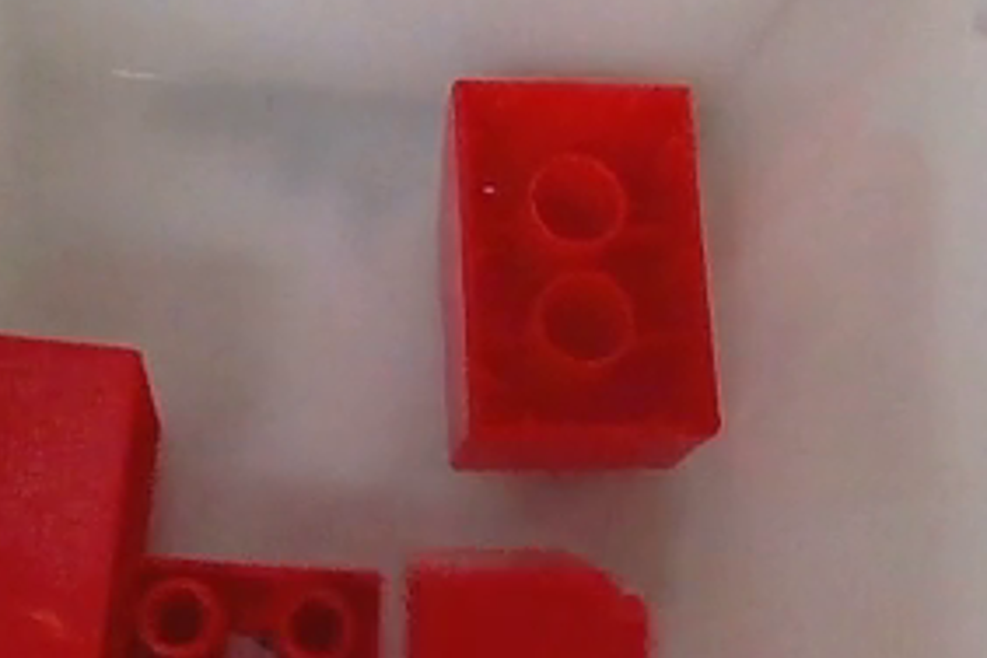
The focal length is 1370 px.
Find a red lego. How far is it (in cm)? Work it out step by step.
Position in the image: (579, 330)
Edge pixels: (571, 84), (586, 466)
Size in pixels = √((586 − 571)² + (466 − 84)²) = 382 px
True size ≈ 5.0 cm
Depth = focal length × true size / size in pixels = 1370 × 5.0 / 382 = 17.9 cm
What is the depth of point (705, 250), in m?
0.19
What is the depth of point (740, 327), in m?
0.18
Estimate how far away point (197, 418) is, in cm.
18.7
